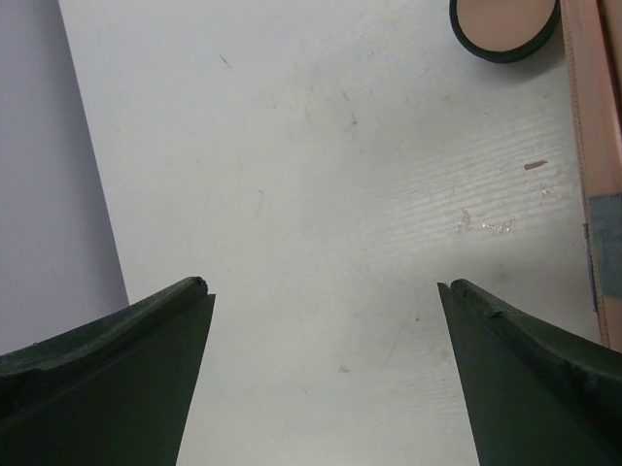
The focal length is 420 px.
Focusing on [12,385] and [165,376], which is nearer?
[12,385]

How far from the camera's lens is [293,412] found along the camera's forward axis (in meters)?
0.341

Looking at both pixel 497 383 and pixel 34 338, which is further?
pixel 34 338

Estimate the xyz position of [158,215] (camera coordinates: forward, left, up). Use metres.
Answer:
(0.414, 0.144, 0.017)

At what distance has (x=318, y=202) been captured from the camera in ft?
1.055

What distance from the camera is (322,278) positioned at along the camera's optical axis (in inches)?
12.69

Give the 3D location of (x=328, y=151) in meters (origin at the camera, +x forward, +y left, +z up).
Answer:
(0.315, -0.014, 0.061)

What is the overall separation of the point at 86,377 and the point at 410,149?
0.244 metres

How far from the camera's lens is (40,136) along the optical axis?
446mm

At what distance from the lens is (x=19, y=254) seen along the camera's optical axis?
399 millimetres

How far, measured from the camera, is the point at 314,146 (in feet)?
1.056

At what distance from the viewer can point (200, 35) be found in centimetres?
37.8

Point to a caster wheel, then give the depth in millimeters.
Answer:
(504, 23), 229 millimeters

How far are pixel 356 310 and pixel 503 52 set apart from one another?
192 millimetres

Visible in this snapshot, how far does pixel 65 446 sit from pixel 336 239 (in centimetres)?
24.9

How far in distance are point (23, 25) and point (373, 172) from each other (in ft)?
1.382

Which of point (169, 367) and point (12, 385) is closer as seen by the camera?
point (12, 385)

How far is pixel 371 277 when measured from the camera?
0.301 metres
